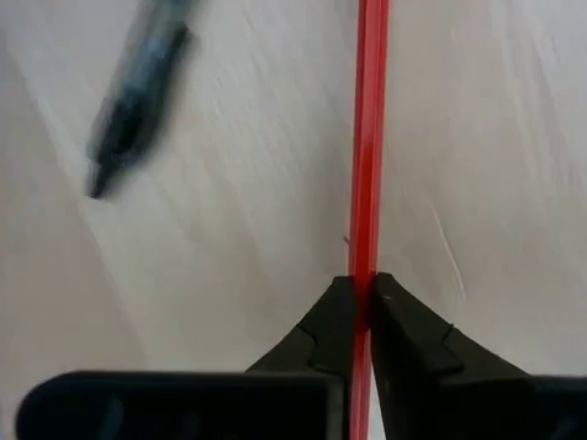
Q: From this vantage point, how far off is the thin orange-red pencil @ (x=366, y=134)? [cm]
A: 11.2 cm
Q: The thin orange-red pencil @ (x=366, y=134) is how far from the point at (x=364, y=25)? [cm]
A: 3.0 cm
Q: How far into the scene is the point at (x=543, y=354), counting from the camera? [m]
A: 0.113 m
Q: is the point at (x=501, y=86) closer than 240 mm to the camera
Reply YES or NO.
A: YES
